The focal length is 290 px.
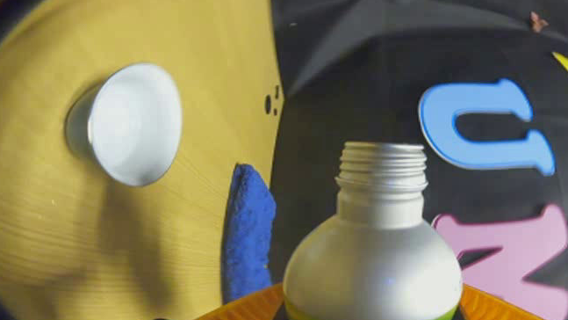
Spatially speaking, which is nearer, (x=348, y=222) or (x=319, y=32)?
(x=348, y=222)

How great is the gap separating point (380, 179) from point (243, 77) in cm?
41.6

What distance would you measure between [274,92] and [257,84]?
0.101 metres

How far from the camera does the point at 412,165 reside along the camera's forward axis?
8.2 cm

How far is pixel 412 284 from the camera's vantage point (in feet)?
0.231

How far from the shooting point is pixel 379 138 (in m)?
0.554

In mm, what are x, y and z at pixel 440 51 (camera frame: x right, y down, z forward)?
(331, -293, 516)

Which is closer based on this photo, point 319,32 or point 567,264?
point 567,264

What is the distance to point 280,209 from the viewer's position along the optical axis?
59.1 centimetres

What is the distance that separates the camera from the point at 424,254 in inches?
3.00

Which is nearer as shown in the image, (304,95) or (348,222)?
(348,222)

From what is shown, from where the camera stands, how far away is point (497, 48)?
1.538 ft

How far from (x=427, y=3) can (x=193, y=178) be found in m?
0.640

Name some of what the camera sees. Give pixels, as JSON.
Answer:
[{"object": "water bottle", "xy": [375, 277]}]

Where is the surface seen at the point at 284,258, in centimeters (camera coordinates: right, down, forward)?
(-0.9, 22.6, 54.4)

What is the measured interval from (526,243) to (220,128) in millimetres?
584

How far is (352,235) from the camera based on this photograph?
0.086m

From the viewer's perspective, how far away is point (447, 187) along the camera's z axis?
0.460 m
